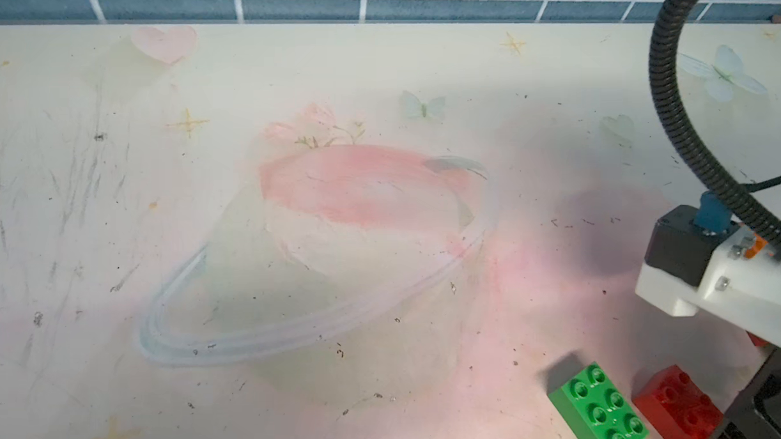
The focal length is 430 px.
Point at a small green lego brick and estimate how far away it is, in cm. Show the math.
Location: (606, 426)
Opposite edges: (574, 434), (624, 398)
Apparent size = √((624 - 574)² + (434 - 398)²) = 62 px
Actual size ≈ 3.5 cm
Distance = focal length × actual size / apparent size = 430 × 3.5 / 62 = 24.3 cm
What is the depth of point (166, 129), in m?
0.322
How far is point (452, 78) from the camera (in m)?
0.400
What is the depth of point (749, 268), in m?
0.184
